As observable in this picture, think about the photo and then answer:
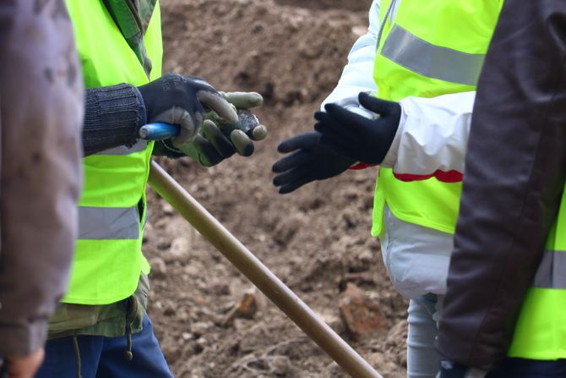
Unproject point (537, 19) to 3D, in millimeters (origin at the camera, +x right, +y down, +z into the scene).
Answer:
(499, -331, 3703)

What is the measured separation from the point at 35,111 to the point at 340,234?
25.5 ft

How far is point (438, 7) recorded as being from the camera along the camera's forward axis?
4.64 metres

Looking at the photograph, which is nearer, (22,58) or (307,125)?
(22,58)

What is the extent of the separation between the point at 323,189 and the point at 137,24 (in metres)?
6.47

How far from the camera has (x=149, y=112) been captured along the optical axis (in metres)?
4.76

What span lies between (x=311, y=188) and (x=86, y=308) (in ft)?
22.0

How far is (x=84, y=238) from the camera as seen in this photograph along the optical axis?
480 cm

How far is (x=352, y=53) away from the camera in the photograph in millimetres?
5727

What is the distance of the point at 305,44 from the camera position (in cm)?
1263

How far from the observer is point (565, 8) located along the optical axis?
3650 mm

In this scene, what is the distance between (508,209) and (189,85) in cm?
138

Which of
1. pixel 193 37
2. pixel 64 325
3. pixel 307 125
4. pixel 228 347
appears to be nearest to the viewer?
pixel 64 325

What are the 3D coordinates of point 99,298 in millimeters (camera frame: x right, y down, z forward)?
(-468, 277, 4809)

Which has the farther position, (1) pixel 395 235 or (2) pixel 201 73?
(2) pixel 201 73

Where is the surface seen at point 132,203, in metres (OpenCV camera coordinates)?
(-0.40, 0.04, 5.05)

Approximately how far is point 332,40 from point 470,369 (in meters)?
8.75

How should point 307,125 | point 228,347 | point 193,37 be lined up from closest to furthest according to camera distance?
point 228,347 < point 307,125 < point 193,37

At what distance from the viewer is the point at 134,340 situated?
542 centimetres

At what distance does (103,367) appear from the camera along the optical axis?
5316mm

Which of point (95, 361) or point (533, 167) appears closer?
point (533, 167)

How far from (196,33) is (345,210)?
395cm

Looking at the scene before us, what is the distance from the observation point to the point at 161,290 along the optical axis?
10148 mm
